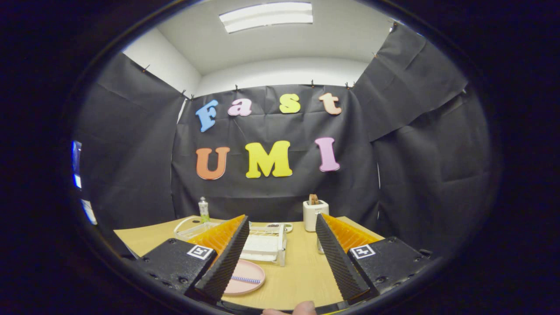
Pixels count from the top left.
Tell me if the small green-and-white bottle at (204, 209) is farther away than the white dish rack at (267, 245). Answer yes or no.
yes
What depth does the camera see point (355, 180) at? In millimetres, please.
around 1010 mm
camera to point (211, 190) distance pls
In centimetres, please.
around 98.0 cm
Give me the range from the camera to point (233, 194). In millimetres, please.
around 981 mm
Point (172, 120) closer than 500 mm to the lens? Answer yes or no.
no
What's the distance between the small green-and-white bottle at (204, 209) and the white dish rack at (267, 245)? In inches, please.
around 18.5 in
